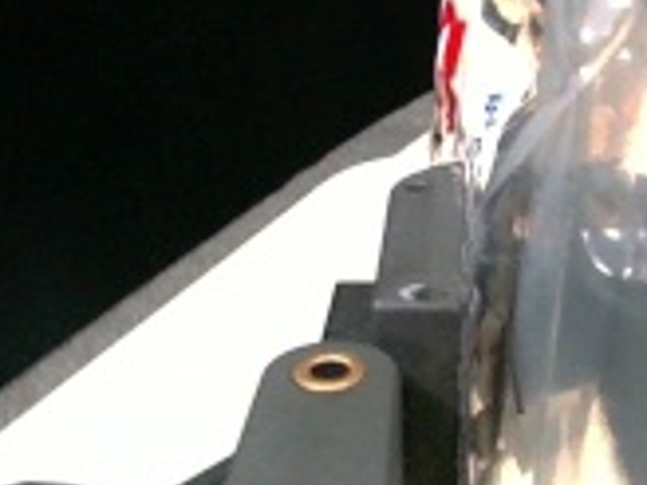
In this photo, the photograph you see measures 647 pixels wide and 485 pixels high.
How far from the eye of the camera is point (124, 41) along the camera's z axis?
0.916m

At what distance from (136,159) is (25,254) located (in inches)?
5.87

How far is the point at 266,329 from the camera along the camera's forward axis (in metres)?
0.257

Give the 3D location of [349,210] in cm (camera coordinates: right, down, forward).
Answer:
(0.9, -1.0, 27.7)

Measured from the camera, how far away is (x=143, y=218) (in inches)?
39.65

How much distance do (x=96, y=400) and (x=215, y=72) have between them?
0.813 metres

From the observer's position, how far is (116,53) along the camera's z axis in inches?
35.95

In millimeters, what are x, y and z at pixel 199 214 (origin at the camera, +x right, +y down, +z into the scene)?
(-144, -35, 1061)

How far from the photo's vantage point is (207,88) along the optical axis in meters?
1.008

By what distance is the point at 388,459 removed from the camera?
0.063 meters

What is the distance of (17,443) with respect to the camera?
218 mm

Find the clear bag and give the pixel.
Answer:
(593, 76)

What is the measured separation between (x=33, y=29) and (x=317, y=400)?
2.789 ft

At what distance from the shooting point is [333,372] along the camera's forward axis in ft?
0.247
